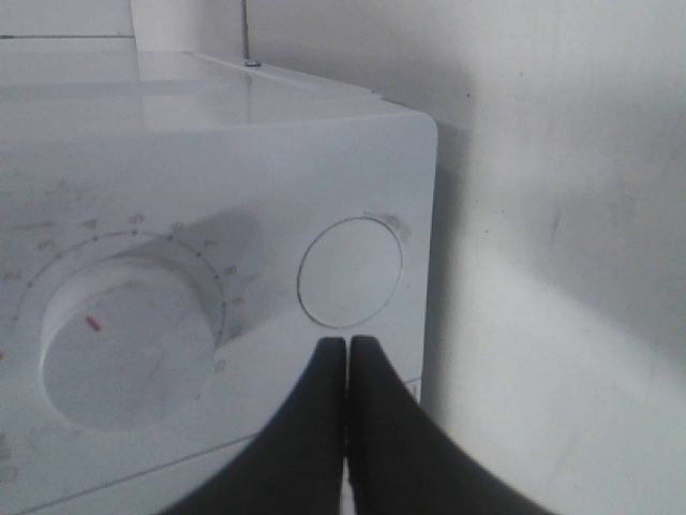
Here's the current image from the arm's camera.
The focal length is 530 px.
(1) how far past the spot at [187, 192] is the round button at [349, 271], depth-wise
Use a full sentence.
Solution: Depth-wise, the round button at [349, 271] exceeds the spot at [187, 192] by 2.9 cm.
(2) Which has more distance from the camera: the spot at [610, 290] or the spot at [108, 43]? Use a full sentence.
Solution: In this photo, of the spot at [108, 43] and the spot at [610, 290], the more distant one is the spot at [108, 43].
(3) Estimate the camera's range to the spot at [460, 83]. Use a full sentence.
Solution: The spot at [460, 83] has a depth from the camera of 17.2 cm.
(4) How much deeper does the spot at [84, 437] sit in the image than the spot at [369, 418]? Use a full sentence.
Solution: Along the depth axis, the spot at [84, 437] lies beyond the spot at [369, 418] by 5.5 cm.
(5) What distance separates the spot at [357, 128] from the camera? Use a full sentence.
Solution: Measured from the camera, the spot at [357, 128] is 14.6 cm away.
